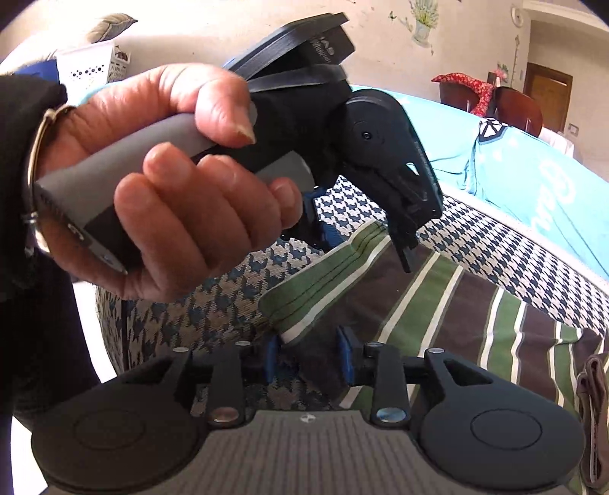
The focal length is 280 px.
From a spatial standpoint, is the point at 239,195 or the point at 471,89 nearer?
the point at 239,195

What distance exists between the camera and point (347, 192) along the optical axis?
391mm

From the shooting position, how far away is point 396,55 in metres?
1.361

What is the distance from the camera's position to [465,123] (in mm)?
410

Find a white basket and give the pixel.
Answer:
(91, 69)

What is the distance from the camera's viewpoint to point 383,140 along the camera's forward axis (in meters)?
0.127

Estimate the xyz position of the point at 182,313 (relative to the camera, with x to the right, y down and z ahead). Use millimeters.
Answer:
(-83, 33, 175)

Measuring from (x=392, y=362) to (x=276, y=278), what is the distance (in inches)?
5.69

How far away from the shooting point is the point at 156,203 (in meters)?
0.081

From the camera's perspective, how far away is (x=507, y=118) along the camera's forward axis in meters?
1.059

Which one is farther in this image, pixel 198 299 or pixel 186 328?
pixel 198 299

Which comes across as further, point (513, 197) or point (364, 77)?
point (364, 77)

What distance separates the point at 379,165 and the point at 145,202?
4.37 inches

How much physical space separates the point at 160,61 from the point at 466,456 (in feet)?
4.849

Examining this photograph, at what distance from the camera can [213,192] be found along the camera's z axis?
0.307ft

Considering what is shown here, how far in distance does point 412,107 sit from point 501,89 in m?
1.143

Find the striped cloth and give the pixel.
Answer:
[457, 312]

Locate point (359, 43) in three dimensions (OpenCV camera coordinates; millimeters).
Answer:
(298, -1262, 1242)

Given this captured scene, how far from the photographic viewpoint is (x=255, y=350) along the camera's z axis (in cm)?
9.4
